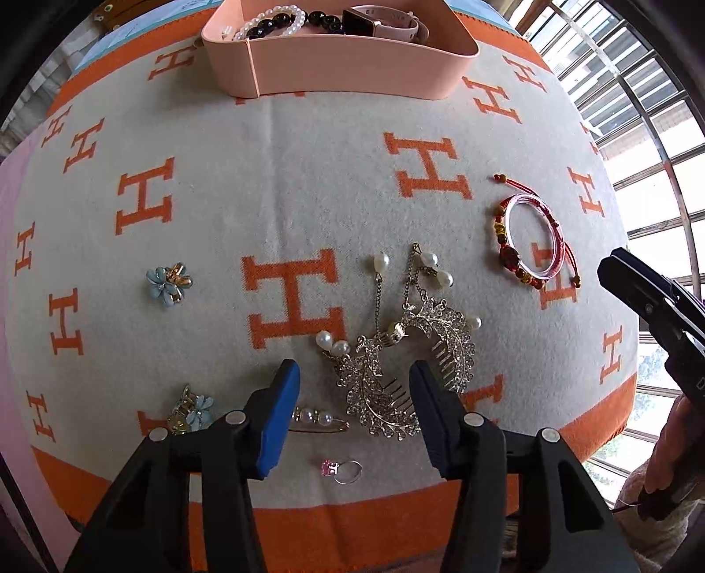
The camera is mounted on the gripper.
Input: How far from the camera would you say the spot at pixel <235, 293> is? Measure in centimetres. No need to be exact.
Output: 11 centimetres.
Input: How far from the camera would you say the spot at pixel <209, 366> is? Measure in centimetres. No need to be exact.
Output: 10 centimetres.
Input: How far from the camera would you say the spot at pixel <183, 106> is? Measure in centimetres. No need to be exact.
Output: 11 centimetres.
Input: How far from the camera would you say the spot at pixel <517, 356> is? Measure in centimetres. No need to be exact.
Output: 12 centimetres.
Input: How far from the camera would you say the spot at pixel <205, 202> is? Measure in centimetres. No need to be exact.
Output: 11 centimetres.
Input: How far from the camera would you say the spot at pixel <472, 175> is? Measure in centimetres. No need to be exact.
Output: 13 centimetres.
